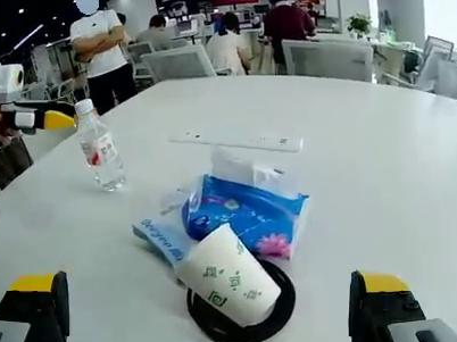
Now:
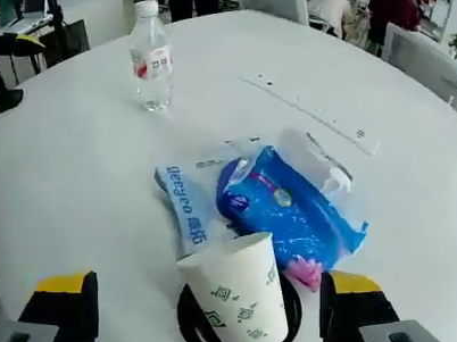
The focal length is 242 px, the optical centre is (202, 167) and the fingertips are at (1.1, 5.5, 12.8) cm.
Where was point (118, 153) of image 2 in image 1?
[98, 229]
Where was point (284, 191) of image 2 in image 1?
[231, 200]
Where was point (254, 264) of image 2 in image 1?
[222, 242]
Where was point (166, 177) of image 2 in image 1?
[142, 228]
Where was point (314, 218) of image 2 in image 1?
[260, 207]
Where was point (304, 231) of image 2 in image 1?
[257, 219]
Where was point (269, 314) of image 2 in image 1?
[253, 275]
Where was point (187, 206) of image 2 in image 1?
[166, 242]
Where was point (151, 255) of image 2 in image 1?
[154, 289]
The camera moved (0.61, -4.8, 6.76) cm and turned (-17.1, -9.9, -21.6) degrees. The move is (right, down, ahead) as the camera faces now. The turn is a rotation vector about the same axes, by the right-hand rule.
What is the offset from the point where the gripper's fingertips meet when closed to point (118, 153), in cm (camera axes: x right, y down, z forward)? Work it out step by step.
In image 1: (98, 229)
Lens distortion: too large to triangulate
Estimated depth ~ 32.5 cm
Right of the camera ~ -11.8 cm
Down from the camera ~ -1.9 cm
Offset = (right, down, depth) - fingertips = (-11.8, -1.9, 32.5) - (1.1, 5.5, 12.8) = (-12.9, -7.4, 19.7) cm
Between the fingers? no
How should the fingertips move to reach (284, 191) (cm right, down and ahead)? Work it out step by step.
In image 1: (231, 200)
Lens distortion: small
Corrected for the turn = (231, 200) rotated by (17.1, 9.9, 21.6) degrees = (273, 145)
Parallax in y = 145 - 191 = -46 px
Pixels from centre = 145 - 167 = -22 px
Depth = (focal length * move down - pixels from centre * move ahead) / parallax = (242 * (-4.8) - (-22) * 6.76) / (-46) = (-1161.6 - (-148.72)) / (-46) = -1012.88 / (-46) = 22.0 cm
Right of the camera ~ 7.8 cm
Down from the camera ~ 2.3 cm
Offset = (right, down, depth) - fingertips = (7.8, 2.3, 22.0) - (1.1, 5.5, 12.8) = (6.7, -3.2, 9.2) cm
Between the fingers? no
